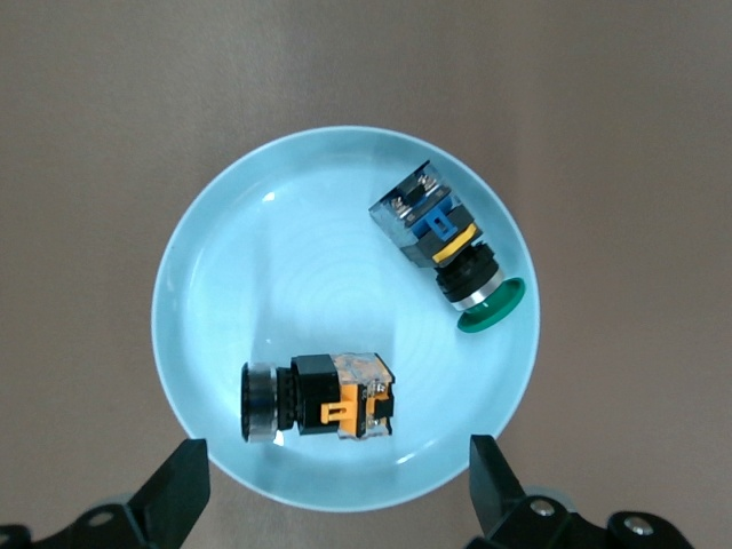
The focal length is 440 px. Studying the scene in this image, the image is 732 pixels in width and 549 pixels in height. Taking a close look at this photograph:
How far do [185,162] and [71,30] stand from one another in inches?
3.09

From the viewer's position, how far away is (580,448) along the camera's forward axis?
0.808 feet

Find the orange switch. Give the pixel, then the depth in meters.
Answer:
(321, 398), 0.190 meters

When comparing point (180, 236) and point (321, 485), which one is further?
point (321, 485)

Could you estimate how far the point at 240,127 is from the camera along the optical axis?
21.7cm

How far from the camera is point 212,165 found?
0.710ft

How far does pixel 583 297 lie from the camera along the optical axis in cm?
24.2

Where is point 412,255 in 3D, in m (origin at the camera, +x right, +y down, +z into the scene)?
(0.021, -0.011, 0.214)

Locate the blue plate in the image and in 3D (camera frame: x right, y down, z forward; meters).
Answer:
(446, 246), at (0.034, -0.014, 0.193)

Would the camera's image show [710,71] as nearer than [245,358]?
No

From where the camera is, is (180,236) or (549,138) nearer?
(180,236)

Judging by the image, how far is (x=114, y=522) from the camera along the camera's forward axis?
0.335 feet

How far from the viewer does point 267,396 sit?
0.611 feet

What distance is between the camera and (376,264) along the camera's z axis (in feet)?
0.744

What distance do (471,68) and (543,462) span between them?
0.709 ft

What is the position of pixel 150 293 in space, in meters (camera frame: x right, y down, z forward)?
(-0.107, 0.007, 0.216)

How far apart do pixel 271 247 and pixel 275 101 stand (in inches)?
2.85

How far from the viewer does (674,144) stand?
24.3 cm

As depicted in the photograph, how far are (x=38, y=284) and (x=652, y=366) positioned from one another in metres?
0.324
